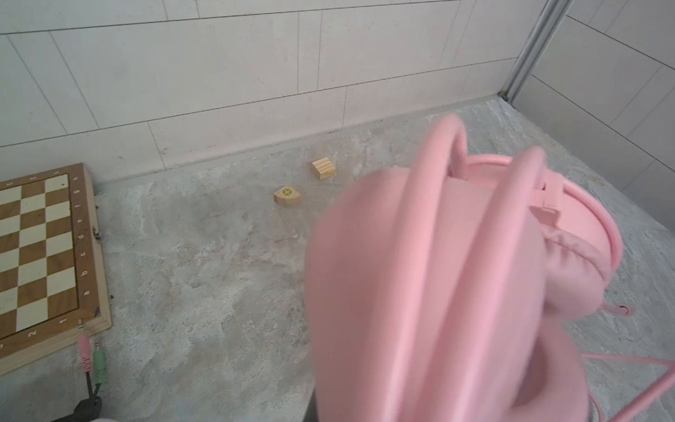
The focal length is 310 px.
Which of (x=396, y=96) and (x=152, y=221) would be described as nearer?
(x=152, y=221)

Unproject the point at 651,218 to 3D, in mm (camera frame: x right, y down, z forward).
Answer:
(553, 12, 556)

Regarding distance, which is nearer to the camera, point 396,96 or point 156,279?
point 156,279

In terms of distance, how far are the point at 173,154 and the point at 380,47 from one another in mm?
392

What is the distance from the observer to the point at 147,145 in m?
0.48

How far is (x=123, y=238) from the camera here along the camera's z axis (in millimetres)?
413

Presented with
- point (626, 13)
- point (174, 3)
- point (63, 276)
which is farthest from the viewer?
point (626, 13)

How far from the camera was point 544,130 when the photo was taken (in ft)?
2.48

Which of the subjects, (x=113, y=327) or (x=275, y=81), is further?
(x=275, y=81)

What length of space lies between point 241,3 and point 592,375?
0.62 m

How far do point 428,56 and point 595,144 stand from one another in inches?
15.94

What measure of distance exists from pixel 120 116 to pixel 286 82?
24.4 centimetres

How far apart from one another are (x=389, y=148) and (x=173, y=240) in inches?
15.32

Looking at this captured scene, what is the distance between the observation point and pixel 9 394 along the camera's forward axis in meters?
0.30

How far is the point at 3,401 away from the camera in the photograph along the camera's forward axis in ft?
0.97

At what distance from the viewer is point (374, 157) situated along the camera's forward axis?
0.57 m

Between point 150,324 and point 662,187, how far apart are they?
87.2 centimetres

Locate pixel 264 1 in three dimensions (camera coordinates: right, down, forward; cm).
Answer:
(-9.8, -26.3, 41.5)

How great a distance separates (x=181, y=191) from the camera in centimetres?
47.1

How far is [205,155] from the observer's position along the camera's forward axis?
1.755ft

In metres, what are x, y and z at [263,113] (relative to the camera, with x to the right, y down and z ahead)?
(-0.128, -0.157, 0.533)

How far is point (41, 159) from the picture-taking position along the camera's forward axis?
0.42 meters

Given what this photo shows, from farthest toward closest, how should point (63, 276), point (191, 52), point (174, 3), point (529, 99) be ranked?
point (529, 99) → point (191, 52) → point (174, 3) → point (63, 276)
